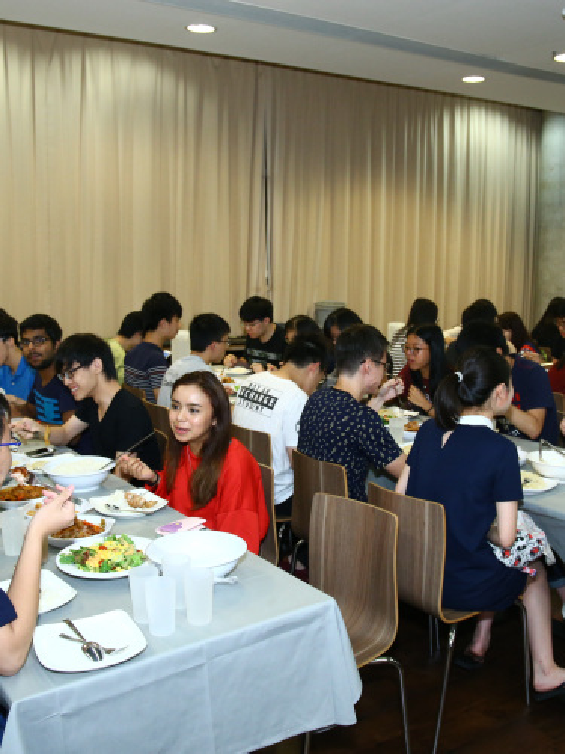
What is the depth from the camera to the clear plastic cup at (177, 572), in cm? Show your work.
Edges: (175, 552), (175, 608)
Physical size across the line of sight ≈ 13.8 cm
Size in pixels = 608 − 552 = 56 px
Focal length ≈ 750 px
Depth = focal length × physical size ÷ size in pixels = 750 × 13.8 ÷ 56 = 184.8 cm
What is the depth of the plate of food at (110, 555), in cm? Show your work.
Edges: (54, 561), (149, 562)
Physical size across the line of sight ≈ 26.5 cm
Size in pixels = √((149 − 54)² + (562 − 561)²) = 95 px
Depth = focal length × physical size ÷ size in pixels = 750 × 26.5 ÷ 95 = 209.2 cm
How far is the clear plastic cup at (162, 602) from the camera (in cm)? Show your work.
Edges: (159, 576), (159, 636)
Physical size across the line of sight ≈ 14.0 cm
Size in pixels = 636 − 576 = 60 px
Depth = focal length × physical size ÷ size in pixels = 750 × 14.0 ÷ 60 = 175.0 cm
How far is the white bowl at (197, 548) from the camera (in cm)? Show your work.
Edges: (149, 544), (242, 557)
Physical size across the line of sight ≈ 26.8 cm
Size in pixels = √((242 − 149)² + (557 − 544)²) = 94 px
Depth = focal length × physical size ÷ size in pixels = 750 × 26.8 ÷ 94 = 213.8 cm
